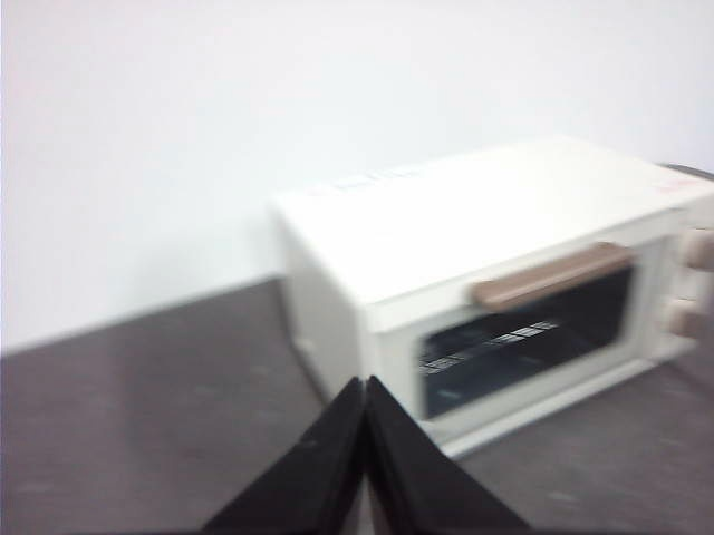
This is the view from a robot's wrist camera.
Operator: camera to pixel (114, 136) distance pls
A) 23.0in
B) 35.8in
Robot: A)
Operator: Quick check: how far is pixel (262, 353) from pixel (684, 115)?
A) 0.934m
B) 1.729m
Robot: A)
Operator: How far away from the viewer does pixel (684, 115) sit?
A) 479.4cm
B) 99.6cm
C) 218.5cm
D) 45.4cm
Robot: B)
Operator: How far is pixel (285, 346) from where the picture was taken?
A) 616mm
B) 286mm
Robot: A)
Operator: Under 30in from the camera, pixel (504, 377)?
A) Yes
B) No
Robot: A)
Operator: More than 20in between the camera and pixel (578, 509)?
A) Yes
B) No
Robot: B)
